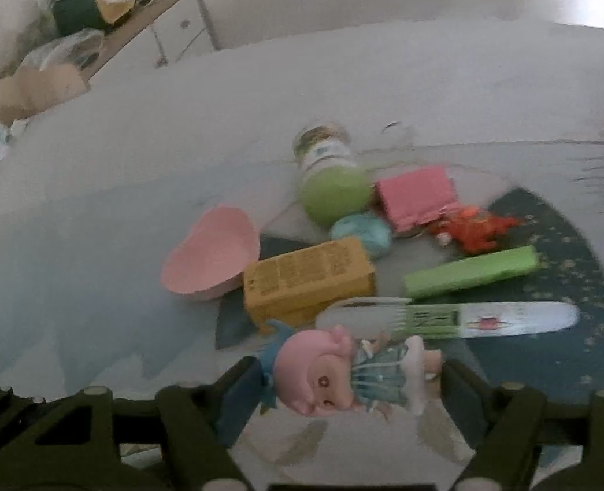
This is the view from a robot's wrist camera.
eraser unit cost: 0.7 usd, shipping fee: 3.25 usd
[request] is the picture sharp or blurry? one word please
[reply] blurry
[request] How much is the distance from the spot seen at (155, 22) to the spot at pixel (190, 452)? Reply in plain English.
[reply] Around 102.7 centimetres, point to point.
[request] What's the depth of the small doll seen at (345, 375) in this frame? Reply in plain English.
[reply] Looks like 12.4 centimetres.
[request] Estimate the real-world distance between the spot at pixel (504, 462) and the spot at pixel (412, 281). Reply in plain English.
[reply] It's about 17.3 centimetres.
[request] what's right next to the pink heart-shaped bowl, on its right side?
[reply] a yellowish-orange box is just to the right of it.
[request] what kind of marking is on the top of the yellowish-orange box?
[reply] small lines of dark print
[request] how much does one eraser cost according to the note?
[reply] one eraser costs 0.7 usd.
